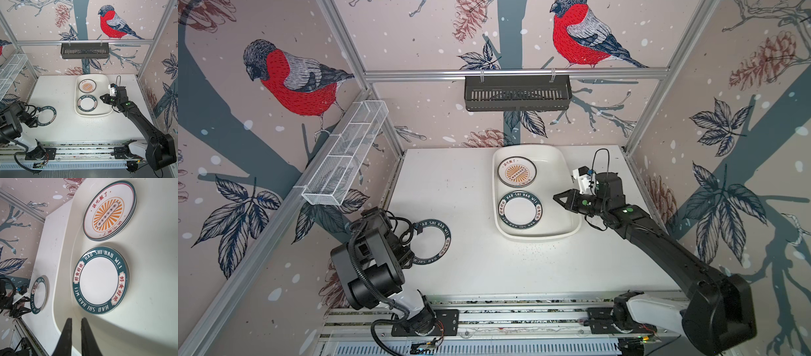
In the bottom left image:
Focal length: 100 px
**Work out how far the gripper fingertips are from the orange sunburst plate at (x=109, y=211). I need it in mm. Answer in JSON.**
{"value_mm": 328}

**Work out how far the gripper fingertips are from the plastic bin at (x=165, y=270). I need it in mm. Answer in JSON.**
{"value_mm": 216}

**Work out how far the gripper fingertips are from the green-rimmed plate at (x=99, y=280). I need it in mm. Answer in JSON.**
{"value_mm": 212}

